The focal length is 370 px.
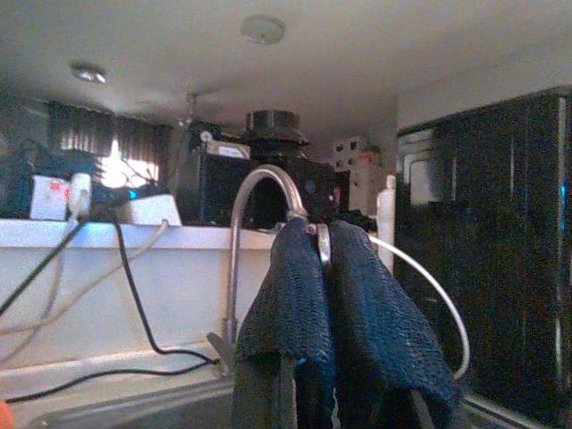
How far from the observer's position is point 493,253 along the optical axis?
0.540 m

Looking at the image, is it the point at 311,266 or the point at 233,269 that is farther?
the point at 233,269

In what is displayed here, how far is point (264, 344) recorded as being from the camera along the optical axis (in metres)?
0.060

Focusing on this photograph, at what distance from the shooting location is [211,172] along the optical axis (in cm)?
72.5

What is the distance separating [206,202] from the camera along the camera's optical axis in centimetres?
71.7

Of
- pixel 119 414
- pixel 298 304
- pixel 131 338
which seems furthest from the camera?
pixel 131 338

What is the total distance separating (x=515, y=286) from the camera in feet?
1.684

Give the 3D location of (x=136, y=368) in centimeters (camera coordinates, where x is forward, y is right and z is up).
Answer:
(54.5, -23.1, -23.2)

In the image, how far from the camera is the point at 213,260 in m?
0.627

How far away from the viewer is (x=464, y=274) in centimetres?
57.8

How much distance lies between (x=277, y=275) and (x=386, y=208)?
26.88 inches

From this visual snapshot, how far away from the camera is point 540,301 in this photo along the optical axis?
48.7 centimetres

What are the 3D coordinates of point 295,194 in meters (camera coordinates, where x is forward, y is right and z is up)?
(0.444, 0.007, 0.025)

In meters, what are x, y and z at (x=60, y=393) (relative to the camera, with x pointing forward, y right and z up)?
(0.484, -0.308, -0.240)

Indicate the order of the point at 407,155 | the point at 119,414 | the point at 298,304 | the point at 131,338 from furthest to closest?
the point at 407,155 > the point at 131,338 > the point at 119,414 > the point at 298,304

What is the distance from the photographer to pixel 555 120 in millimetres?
476

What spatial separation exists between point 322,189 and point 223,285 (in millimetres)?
315

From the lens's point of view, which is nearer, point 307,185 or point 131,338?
point 131,338

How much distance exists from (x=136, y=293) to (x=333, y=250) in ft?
1.502

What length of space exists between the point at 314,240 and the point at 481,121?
1.876ft

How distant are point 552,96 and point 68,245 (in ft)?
2.242

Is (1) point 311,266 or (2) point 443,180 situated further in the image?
(2) point 443,180

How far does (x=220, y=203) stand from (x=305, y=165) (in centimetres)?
20.6
